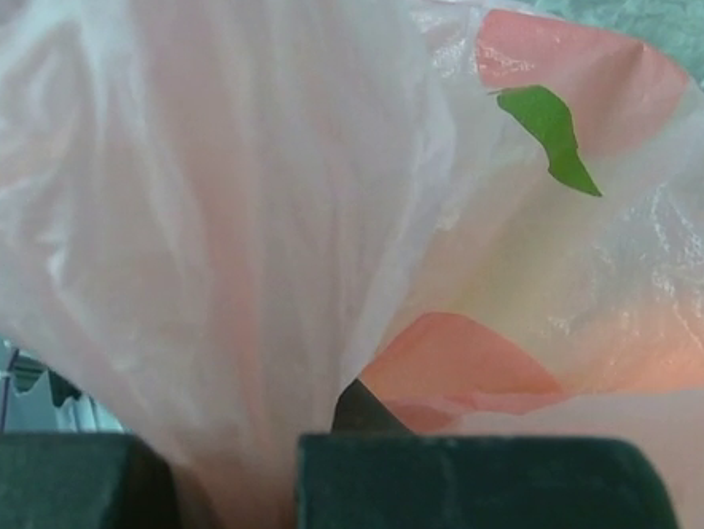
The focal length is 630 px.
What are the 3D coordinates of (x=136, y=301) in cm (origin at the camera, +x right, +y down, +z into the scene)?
(-2.5, 0.4, 7.1)

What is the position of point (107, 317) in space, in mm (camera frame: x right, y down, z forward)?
(-28, 6, 70)

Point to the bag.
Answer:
(231, 346)

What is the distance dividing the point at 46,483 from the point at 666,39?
271 millimetres

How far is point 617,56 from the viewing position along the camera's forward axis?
0.221 metres

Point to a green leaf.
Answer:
(551, 126)

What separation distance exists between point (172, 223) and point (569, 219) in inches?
6.60

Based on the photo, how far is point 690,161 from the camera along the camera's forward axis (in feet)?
0.691

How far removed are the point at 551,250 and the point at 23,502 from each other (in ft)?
0.649

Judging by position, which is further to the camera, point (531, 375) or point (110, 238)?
point (531, 375)

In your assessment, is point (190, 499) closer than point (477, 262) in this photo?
Yes

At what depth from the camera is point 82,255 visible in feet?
0.233

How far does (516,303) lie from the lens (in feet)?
0.680

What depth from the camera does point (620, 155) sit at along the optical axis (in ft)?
0.701

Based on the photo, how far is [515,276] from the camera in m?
0.209

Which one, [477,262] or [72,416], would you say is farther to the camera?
[72,416]

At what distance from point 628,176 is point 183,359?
18.4 cm

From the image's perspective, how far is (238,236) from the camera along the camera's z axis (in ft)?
0.247

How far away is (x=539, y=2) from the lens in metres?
0.287
